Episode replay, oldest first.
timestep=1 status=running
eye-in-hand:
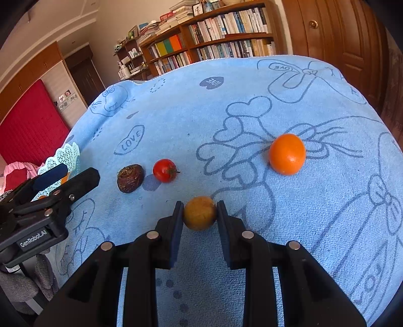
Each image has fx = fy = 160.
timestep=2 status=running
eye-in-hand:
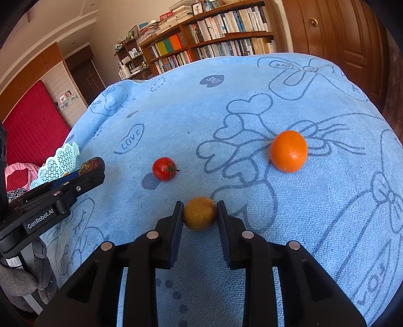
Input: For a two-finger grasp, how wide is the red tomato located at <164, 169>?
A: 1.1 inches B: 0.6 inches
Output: A
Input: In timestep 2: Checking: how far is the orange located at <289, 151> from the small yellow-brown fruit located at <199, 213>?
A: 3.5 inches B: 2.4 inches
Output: A
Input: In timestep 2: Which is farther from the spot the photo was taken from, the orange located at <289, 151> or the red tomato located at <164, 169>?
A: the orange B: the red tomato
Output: B
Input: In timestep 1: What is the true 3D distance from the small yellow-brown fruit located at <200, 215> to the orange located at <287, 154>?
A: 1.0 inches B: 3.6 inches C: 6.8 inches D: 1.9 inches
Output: B
